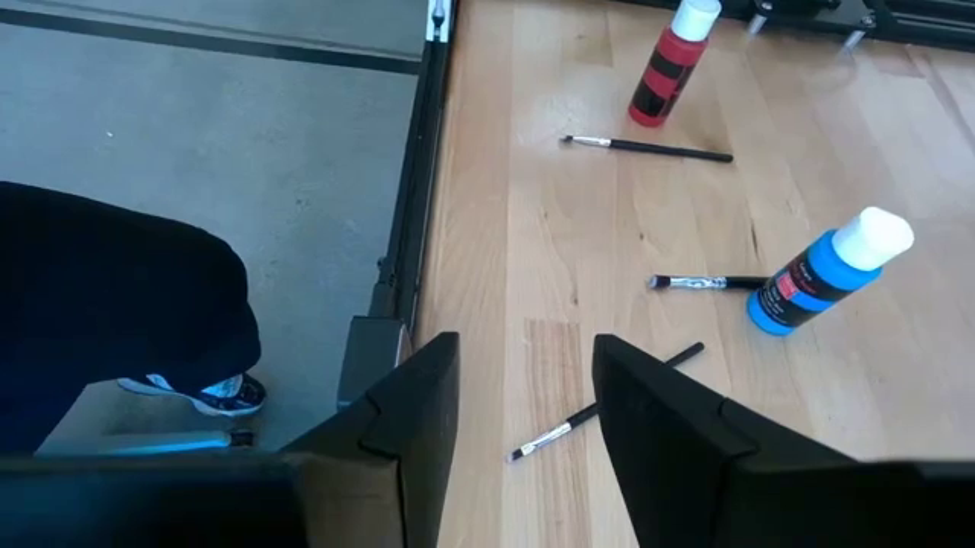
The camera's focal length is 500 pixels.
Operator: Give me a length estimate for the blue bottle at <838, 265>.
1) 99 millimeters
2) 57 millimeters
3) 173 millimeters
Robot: 1
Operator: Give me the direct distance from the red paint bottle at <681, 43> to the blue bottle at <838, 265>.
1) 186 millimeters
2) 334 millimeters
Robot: 1
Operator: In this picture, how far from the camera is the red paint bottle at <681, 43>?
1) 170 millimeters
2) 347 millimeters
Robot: 2
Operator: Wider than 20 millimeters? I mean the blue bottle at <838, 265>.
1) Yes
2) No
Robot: 1
